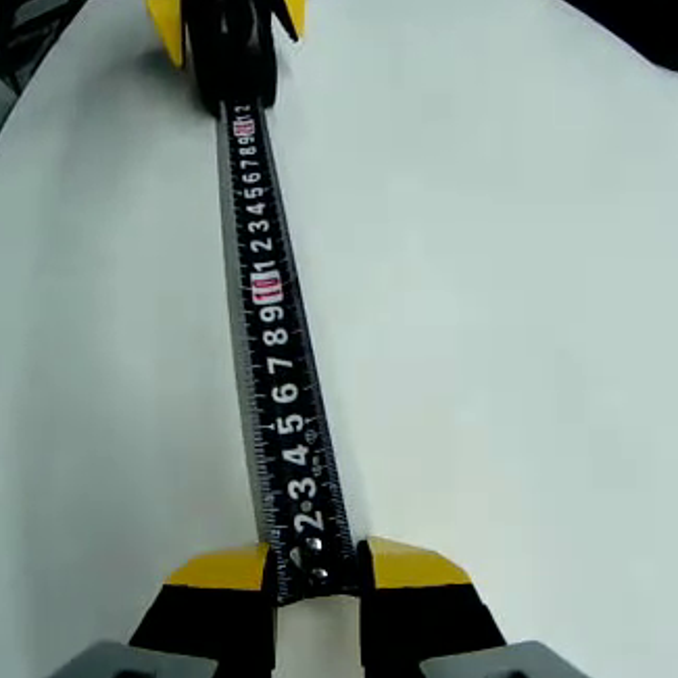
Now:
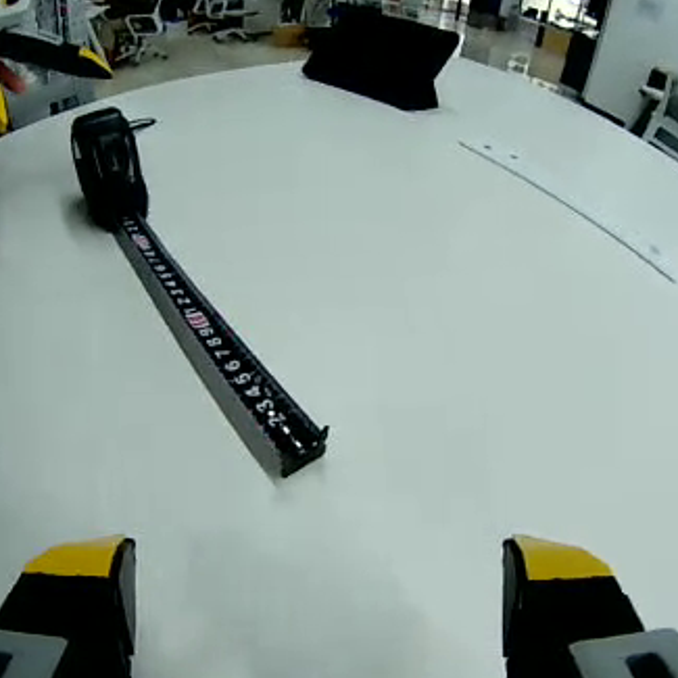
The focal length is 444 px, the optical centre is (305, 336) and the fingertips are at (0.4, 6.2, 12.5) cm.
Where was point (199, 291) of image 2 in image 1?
[288, 235]
